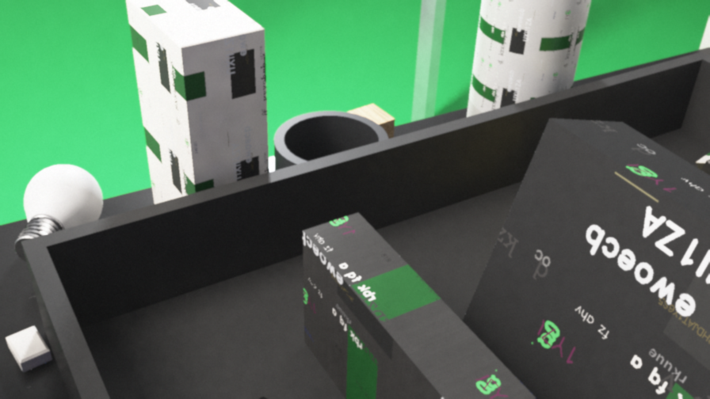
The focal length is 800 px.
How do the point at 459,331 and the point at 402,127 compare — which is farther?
the point at 402,127

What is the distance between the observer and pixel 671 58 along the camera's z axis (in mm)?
898

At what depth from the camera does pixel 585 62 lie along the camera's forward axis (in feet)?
8.842

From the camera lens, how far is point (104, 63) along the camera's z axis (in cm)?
256.3

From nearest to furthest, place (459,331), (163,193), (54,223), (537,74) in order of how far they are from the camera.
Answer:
(459,331), (54,223), (163,193), (537,74)

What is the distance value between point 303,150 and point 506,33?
19.3cm

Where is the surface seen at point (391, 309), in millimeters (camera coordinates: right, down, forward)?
(19, 57, 413)

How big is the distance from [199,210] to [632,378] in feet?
0.927

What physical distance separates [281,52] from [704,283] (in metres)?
2.414

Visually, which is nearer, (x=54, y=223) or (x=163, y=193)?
(x=54, y=223)

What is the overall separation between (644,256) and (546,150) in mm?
79

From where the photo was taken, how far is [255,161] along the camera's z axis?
0.553m

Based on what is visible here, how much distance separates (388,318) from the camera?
1.338 ft

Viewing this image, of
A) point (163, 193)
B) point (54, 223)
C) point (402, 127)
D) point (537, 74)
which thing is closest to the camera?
point (54, 223)

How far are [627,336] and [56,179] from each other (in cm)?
39.9

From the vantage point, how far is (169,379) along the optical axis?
489 mm

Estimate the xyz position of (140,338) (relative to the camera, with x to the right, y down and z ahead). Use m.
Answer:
(-0.138, 0.090, 0.516)

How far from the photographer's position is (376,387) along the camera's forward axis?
43.3 centimetres

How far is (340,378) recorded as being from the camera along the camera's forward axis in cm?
47.9

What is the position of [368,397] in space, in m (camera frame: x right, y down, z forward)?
(0.007, 0.111, 0.449)

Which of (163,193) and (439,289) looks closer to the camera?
(439,289)

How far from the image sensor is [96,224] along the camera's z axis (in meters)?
0.495

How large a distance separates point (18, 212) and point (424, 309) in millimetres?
1716
